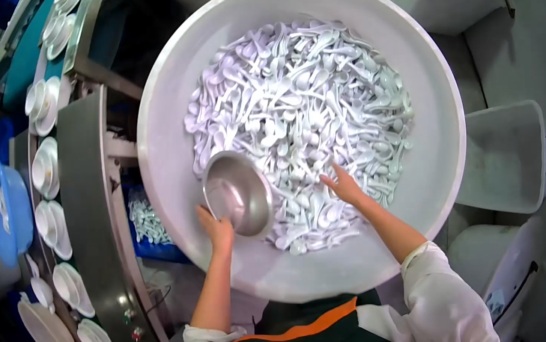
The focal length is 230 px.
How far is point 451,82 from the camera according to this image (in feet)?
1.495

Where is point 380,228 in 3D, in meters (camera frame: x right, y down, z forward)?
(0.226, 0.127, 0.441)

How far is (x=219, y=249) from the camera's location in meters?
0.444

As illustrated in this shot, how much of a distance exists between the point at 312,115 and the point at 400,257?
0.473 m

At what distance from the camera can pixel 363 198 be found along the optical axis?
19.00 inches

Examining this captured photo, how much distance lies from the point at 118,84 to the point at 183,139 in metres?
0.277

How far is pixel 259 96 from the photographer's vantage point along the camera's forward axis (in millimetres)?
705

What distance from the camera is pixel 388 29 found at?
579 millimetres

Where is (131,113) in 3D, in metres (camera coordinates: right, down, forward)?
(-0.533, -0.199, 0.729)

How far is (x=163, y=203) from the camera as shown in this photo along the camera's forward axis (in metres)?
0.521

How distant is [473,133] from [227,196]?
56.78 inches

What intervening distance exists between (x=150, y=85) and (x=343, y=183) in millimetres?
549

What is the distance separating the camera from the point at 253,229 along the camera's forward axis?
656 millimetres

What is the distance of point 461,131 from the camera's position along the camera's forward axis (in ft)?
1.495

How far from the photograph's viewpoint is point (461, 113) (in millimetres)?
456

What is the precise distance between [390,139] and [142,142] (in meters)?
0.755

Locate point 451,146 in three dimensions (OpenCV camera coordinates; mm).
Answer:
(479, -50, 483)
